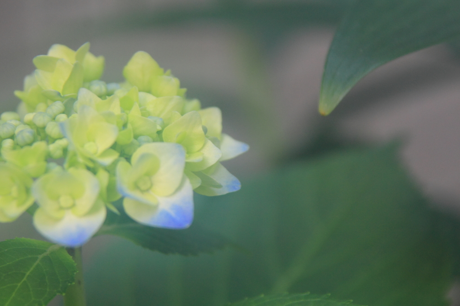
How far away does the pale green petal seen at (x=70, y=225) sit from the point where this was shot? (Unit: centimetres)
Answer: 15.0 cm.
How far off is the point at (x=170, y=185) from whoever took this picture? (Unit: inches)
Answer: 6.2 in.
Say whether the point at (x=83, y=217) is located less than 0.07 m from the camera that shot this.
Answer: Nope.
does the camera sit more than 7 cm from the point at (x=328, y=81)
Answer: Yep.
